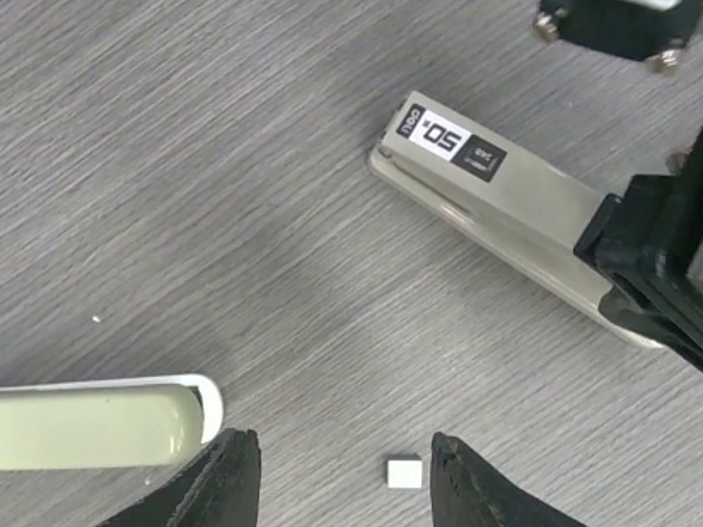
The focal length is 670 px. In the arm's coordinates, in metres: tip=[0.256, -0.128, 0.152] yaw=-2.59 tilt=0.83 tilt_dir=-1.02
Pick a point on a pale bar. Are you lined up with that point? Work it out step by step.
Pale bar: at (65, 430)
Spot straight below the gripper: (344, 391)
Error right in the image: about -0.100 m
Error up in the image: about -0.010 m
Image right, in the arm's axes = (cos(yaw), sin(yaw)) = (cos(-2.59), sin(-2.59)) = (-0.852, -0.524)
Image up, in the arm's axes = (-sin(yaw), cos(yaw)) = (0.524, -0.852)
Move = error right * image right + error up * image up = -0.100 * (-0.852, -0.524) + (-0.010) * (0.524, -0.852) = (0.080, 0.061) m
New position = tip + move = (0.256, -0.128) + (0.080, 0.061) = (0.336, -0.067) m
Distance to move = sqrt(0.080^2 + 0.061^2) = 0.101 m
Lined up (within 0.02 m)? 0.101 >= 0.02, so no
